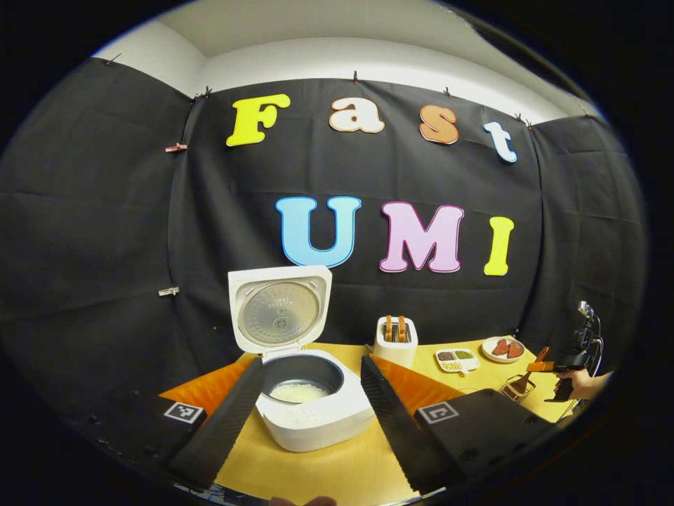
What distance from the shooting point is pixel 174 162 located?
775 millimetres

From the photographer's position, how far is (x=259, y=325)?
48.0 cm

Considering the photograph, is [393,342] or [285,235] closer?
[393,342]

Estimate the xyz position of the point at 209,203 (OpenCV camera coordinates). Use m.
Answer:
(-0.537, -0.245, 0.827)

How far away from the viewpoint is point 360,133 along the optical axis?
82.7cm

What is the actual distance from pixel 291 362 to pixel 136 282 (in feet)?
2.310

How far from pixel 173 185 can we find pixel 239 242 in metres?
0.472

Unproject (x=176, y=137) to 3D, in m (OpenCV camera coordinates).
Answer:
(-0.753, -0.654, 0.747)

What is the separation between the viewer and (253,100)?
0.788 metres

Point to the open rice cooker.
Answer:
(308,404)

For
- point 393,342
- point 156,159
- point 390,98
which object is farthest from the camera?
point 390,98

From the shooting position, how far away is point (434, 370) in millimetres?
622

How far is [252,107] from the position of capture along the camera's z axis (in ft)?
2.602

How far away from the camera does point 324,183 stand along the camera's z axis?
84.6 cm

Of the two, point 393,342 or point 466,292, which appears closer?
point 393,342

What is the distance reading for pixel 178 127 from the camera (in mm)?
741

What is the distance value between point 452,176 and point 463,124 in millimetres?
353

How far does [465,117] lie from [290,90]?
33.96 inches

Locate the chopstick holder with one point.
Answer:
(517, 387)
